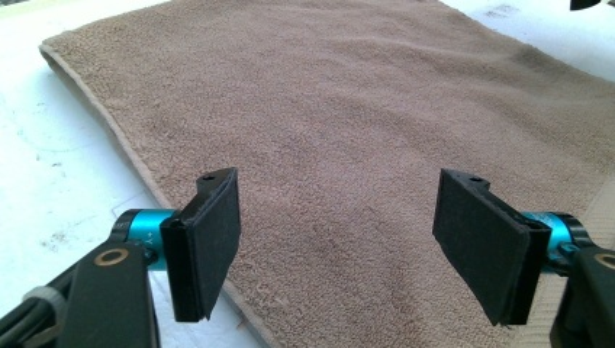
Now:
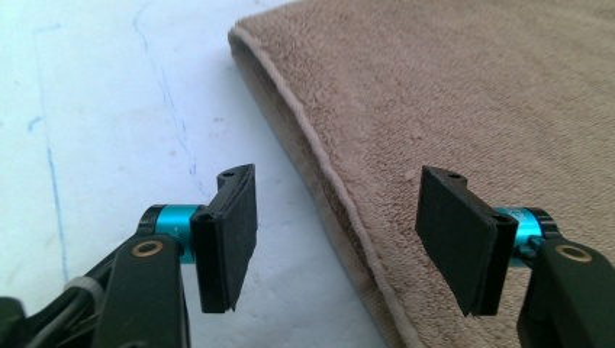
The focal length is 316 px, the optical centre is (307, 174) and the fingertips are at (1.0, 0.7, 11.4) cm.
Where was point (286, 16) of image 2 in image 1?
[73, 32]
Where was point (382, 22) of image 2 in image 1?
[151, 29]
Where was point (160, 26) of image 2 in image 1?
out of view
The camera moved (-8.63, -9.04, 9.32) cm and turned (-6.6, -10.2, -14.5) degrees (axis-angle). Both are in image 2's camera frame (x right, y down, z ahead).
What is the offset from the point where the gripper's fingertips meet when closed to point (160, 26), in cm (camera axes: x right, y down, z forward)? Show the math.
Match in image 1: out of view, so can't triangulate
Depth by eye ≈ 18.3 cm
Right of the camera = (x − centre x) × depth ÷ focal length = (160 − 307) × 18.3 ÷ 316 = -8.5 cm
Down from the camera = (y − centre y) × depth ÷ focal length = (26 − 174) × 18.3 ÷ 316 = -8.6 cm
From the fingertips = (right, down, depth) − fingertips = (-8.5, -8.6, 18.3) − (1.0, 0.7, 11.4) = (-9.5, -9.3, 6.9) cm
If I closed now, would that point be between the fingertips? no
